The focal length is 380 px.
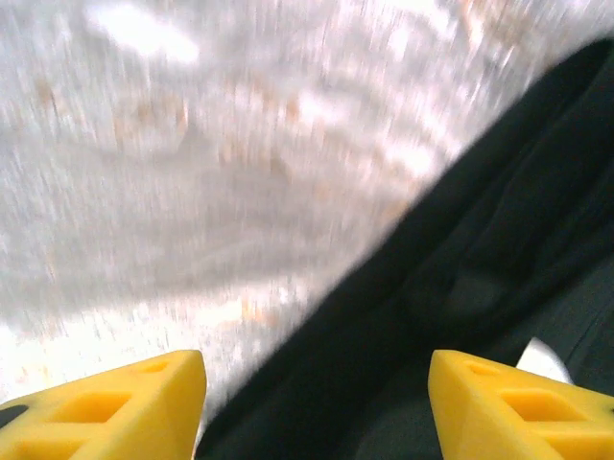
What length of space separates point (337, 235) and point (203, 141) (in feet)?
0.18

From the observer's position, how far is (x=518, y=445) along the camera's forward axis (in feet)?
0.18

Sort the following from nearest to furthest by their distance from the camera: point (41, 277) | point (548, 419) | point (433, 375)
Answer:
point (548, 419), point (433, 375), point (41, 277)

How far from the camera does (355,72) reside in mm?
126

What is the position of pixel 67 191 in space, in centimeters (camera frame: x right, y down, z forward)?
(-7.5, -1.2, 11.4)

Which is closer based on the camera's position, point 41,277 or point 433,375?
point 433,375

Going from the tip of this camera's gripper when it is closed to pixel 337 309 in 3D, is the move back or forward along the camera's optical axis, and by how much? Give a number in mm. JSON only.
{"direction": "forward", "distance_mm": 37}

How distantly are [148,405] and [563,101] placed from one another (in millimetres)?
160

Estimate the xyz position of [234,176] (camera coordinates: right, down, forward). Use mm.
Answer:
(-25, -17, 122)

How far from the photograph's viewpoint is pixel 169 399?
73 mm

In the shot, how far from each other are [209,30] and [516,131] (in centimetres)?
11.1

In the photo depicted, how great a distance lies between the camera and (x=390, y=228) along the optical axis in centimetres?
13.3

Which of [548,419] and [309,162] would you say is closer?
[548,419]

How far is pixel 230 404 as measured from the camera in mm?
129

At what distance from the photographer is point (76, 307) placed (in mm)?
118

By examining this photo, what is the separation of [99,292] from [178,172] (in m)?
0.05

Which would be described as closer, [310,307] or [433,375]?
[433,375]

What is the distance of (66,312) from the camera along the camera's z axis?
0.385 feet

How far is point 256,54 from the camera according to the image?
0.12 metres

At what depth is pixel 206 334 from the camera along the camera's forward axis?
12.6cm

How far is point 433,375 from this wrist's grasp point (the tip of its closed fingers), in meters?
0.03

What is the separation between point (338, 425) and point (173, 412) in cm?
6.9

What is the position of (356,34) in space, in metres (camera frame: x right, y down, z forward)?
(0.015, -0.065, 0.124)

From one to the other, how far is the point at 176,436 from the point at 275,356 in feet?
0.18

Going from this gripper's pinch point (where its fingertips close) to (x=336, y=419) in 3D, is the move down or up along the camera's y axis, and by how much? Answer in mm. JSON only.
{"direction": "down", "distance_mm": 29}

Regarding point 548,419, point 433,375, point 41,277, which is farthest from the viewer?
point 41,277

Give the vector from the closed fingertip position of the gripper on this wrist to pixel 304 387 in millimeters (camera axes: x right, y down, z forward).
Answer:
(-4, 19, 35)
